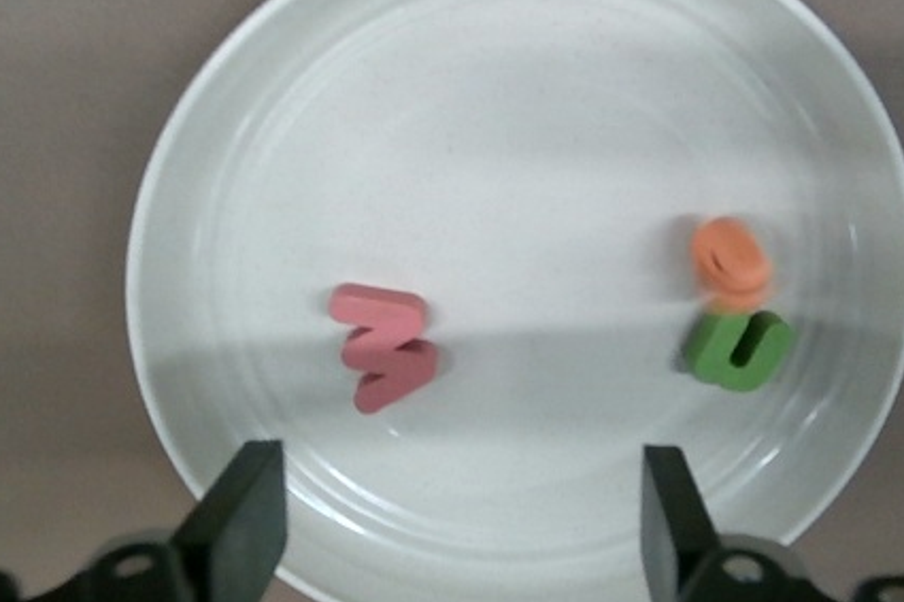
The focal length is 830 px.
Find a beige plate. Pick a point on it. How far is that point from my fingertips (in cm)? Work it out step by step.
Where the fingertips would meet: pixel (467, 481), depth ≈ 16.4 cm
Beige plate: pixel (477, 94), depth ≈ 21.0 cm
Forward = object depth - fingertip depth = 21.0 - 16.4 = 4.6 cm
Right of the fingertips ≈ -0.1 cm
Down from the fingertips ≈ -8.2 cm
Straight-line distance = √(forward² + right² + down²) = √(4.6² + (-0.1)² + (-8.2)²) = 9.4 cm
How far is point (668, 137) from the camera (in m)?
0.22
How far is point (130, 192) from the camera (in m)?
0.21
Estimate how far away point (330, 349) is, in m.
0.22
